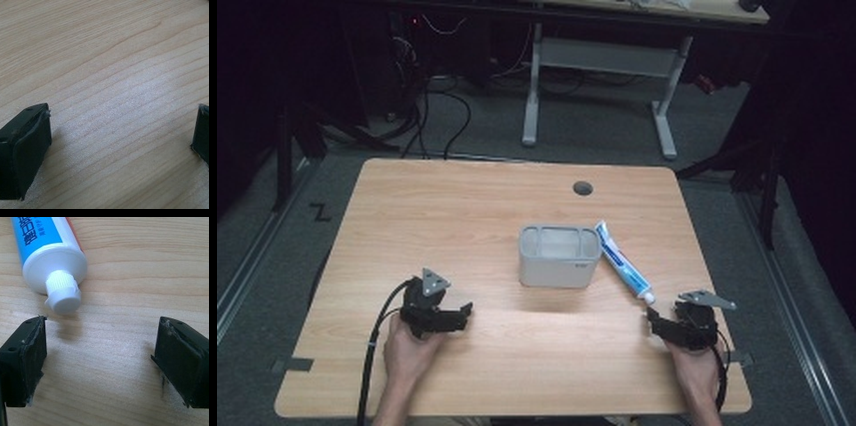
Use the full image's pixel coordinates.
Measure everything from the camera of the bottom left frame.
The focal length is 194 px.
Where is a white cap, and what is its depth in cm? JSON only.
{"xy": [61, 294], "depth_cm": 9.4}
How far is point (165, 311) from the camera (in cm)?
12.1
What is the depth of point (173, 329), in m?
0.080
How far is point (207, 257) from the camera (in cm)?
14.2
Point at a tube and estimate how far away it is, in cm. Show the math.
Pixel: (45, 247)
Edge pixels: (22, 268), (85, 255)
Size in pixels = √((85 − 22)² + (268 − 255)²) = 64 px
Actual size ≈ 3.4 cm
Depth = focal length × actual size ÷ size in pixels = 194 × 3.4 ÷ 64 = 10.3 cm
